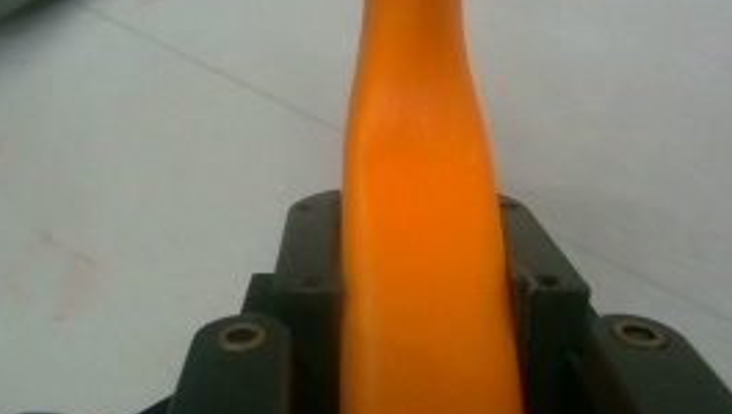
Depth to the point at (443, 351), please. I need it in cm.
I'd say 7.5 cm.

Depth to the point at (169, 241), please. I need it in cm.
I'd say 20.5 cm.

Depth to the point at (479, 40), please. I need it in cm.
I'd say 19.0 cm.

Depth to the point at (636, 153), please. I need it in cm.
I'd say 15.3 cm.

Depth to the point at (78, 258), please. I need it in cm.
I'd say 22.0 cm.

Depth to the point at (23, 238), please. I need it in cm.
I'd say 23.8 cm.

